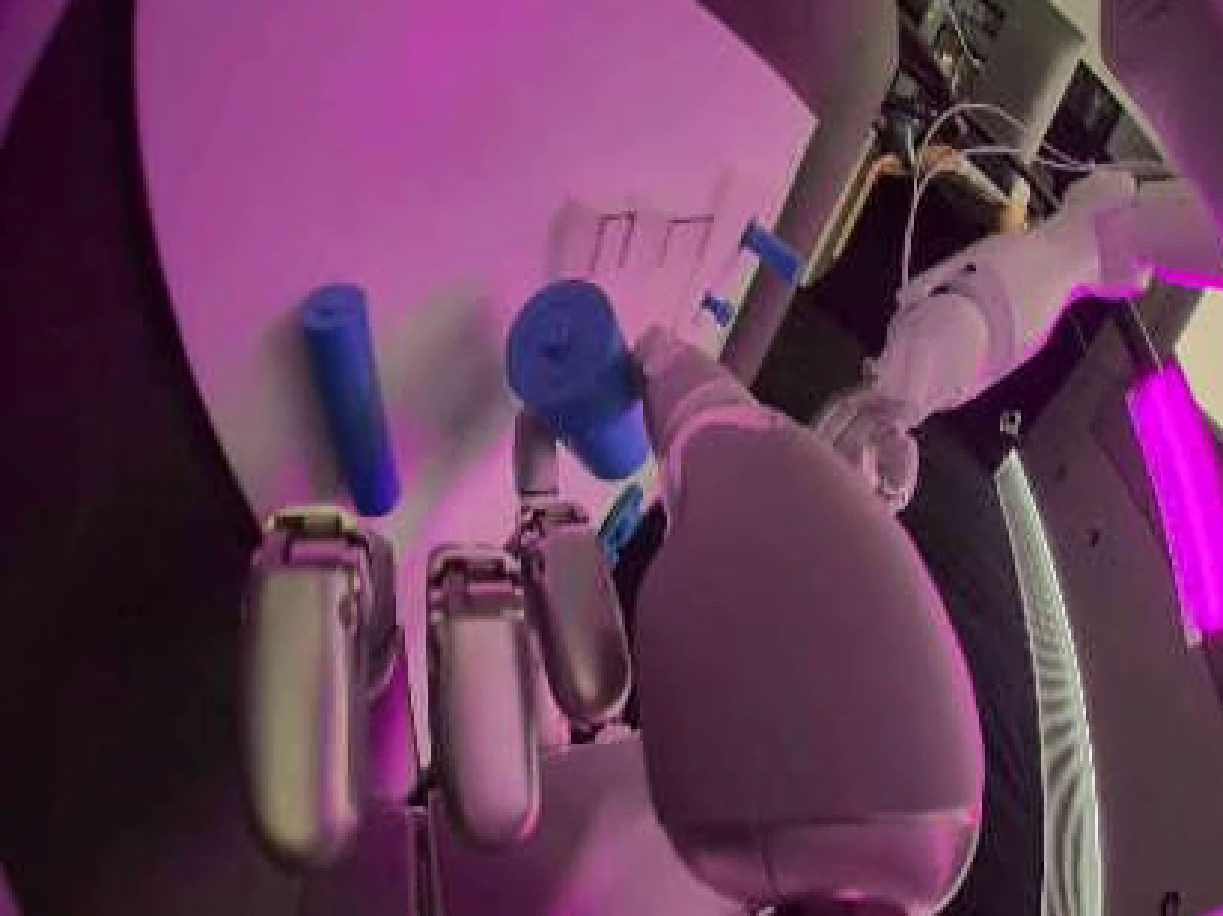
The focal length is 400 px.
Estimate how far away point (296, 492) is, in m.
0.08
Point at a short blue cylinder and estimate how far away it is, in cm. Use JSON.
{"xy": [331, 319], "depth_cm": 6.2}
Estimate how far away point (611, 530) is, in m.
0.36
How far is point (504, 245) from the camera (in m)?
0.10
